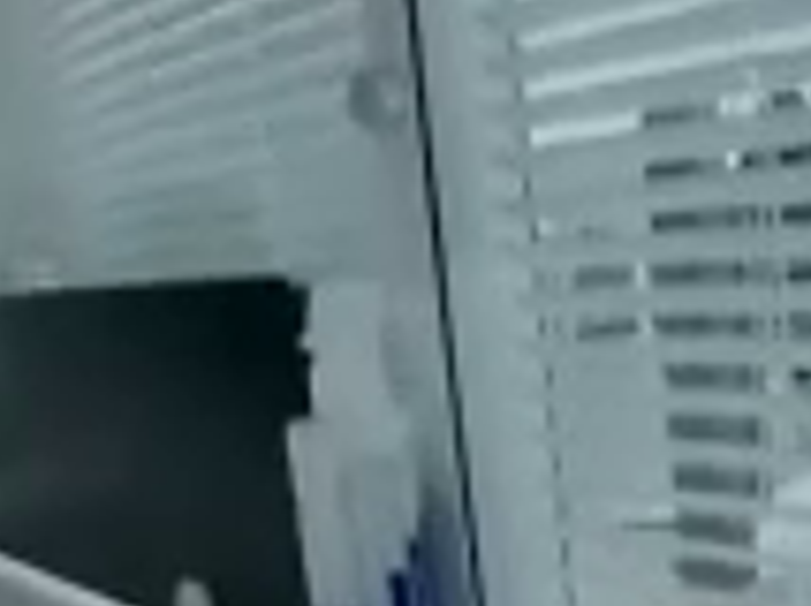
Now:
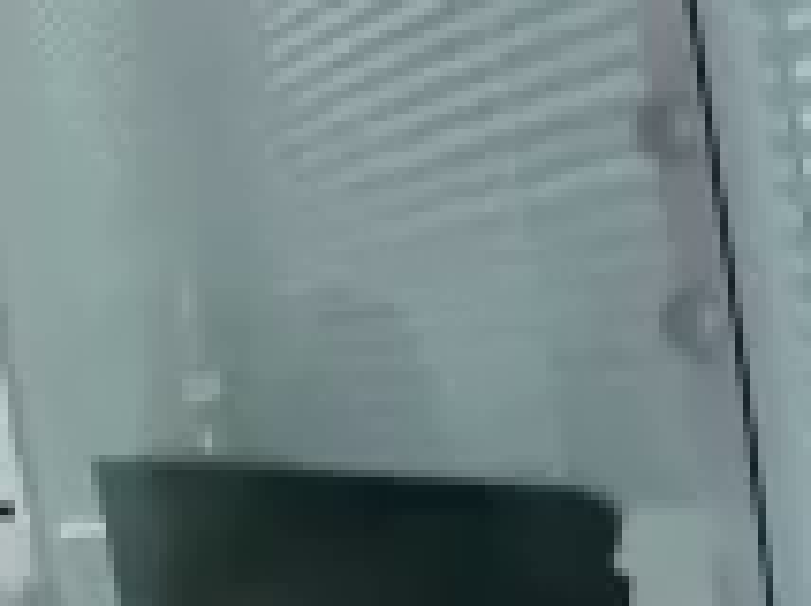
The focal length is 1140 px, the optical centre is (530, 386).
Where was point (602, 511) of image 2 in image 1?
[290, 293]
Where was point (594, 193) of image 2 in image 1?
out of view
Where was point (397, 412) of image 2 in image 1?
[141, 234]
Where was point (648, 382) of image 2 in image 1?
[352, 178]
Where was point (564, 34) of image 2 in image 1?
out of view
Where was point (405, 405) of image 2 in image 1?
[147, 226]
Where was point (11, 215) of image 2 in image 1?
out of view
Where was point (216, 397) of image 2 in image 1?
out of view
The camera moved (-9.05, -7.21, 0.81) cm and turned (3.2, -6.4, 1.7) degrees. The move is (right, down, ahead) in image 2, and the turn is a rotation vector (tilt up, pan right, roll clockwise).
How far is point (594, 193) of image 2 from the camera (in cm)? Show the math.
Same point in image 1: out of view, so can't triangulate
Depth by eye ≈ 60.2 cm
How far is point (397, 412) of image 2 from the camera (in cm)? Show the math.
Same point in image 1: (141, 234)
Lens distortion: too large to triangulate
Depth by eye ≈ 77.6 cm
